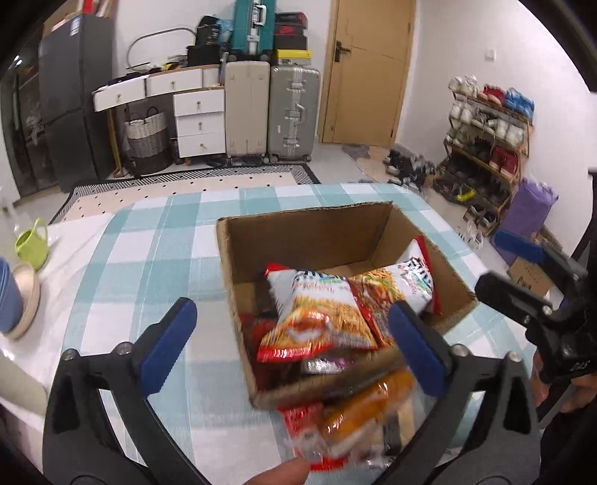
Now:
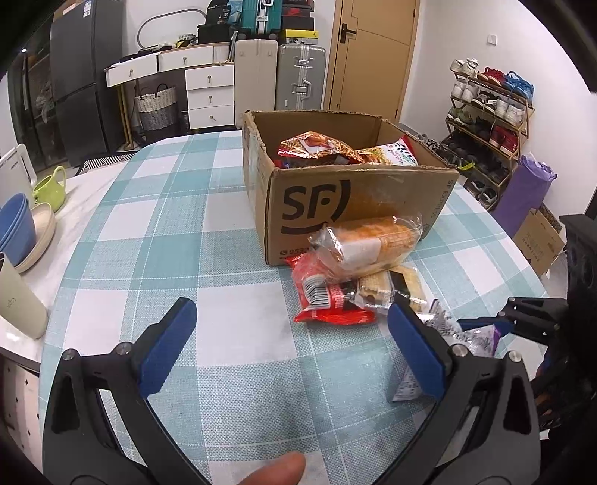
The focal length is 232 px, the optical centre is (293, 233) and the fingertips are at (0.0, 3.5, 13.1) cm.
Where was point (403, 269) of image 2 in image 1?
[400, 404]
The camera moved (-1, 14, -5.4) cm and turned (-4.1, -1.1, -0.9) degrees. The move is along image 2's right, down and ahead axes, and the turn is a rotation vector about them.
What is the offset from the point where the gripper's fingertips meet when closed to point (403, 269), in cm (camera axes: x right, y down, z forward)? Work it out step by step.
Same point in image 1: (400, 404)
Lens distortion: too large to triangulate
Depth by eye ≈ 21.9 cm
Right of the camera ≈ 11.5 cm
Down from the camera ≈ 3.7 cm
From the fingertips = (right, down, depth) − fingertips = (11.5, 3.7, 21.9) − (0.0, 3.5, 13.1) = (11.5, 0.2, 8.8) cm
Would the fingertips close on that exact spot? no
